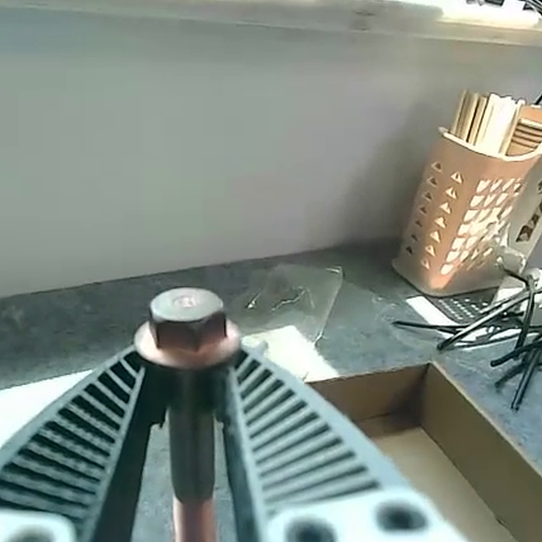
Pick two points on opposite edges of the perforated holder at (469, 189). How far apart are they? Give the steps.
True size ≈ 9.3 cm
Edge pixels: (415, 200), (505, 230)
Apparent size = √((505 - 415)² + (230 - 200)²) = 95 px
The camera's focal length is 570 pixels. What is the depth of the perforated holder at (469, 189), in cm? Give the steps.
Depth = focal length · true size / apparent size = 570 · 9.3 / 95 = 55.8 cm
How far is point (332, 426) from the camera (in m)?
0.095
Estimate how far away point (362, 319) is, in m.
0.537
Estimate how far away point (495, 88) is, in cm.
63.2
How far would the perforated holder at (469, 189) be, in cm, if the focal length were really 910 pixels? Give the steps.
Depth = focal length · true size / apparent size = 910 · 9.3 / 95 = 89.1 cm
